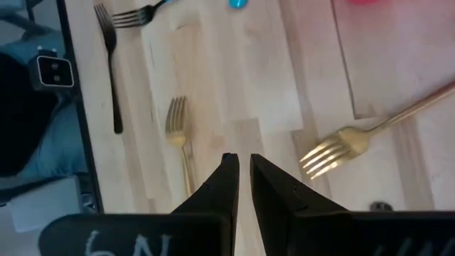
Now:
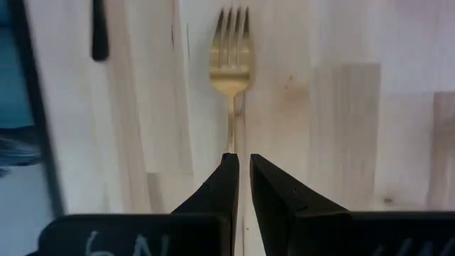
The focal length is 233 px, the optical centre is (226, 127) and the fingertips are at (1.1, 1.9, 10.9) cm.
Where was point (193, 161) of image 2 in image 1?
[171, 190]
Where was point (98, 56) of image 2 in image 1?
[117, 131]
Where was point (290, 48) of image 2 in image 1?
[209, 114]
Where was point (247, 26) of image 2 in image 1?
[184, 105]
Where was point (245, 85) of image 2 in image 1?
[185, 139]
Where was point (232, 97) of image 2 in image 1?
[181, 147]
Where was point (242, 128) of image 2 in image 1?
[192, 165]
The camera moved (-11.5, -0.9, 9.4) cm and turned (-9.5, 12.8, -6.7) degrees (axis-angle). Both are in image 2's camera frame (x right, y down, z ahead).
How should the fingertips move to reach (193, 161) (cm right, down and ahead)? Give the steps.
In image 1: (171, 190)
Lens distortion: small
Corrected for the turn = (171, 190) rotated by (9.5, -12.8, 6.7) degrees = (109, 143)
Shift in x = 109 - 193 = -84 px
Pixels from centre = 109 - 226 = -117 px
Depth = (focal length * move right - pixels from centre * move ahead) / shift = (233 * (-11.5) - (-117) * 9.4) / (-84) = (-2679.5 - (-1099.8)) / (-84) = -1579.7 / (-84) = 18.8 cm
Right of the camera = (x - centre x) * depth / focal length = (193 - 226) * 18.8 / 233 = -2.7 cm
Down from the camera = (y - centre y) * depth / focal length = (161 - 127) * 18.8 / 233 = 2.7 cm
From the fingertips = (right, down, depth) - fingertips = (-2.7, 2.7, 18.8) - (1.1, 1.9, 10.9) = (-3.8, 0.8, 7.9) cm
Between the fingers? no
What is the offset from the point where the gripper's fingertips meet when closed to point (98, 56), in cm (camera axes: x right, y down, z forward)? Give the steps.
In image 1: (117, 131)
Lens distortion: small
Corrected for the turn = (117, 131) rotated by (9.5, -12.8, 6.7) degrees = (45, 71)
Shift in x = 45 - 98 = -53 px
Pixels from centre = 45 - 226 = -181 px
Depth = (focal length * move right - pixels from centre * move ahead) / shift = (233 * (-11.5) - (-181) * 9.4) / (-53) = (-2679.5 - (-1701.4)) / (-53) = -978.1 / (-53) = 18.5 cm
Right of the camera: about -10.3 cm
Down from the camera: about -5.7 cm
From the fingertips = (right, down, depth) - fingertips = (-10.3, -5.7, 18.5) - (1.1, 1.9, 10.9) = (-11.4, -7.6, 7.6) cm
Between the fingers? no
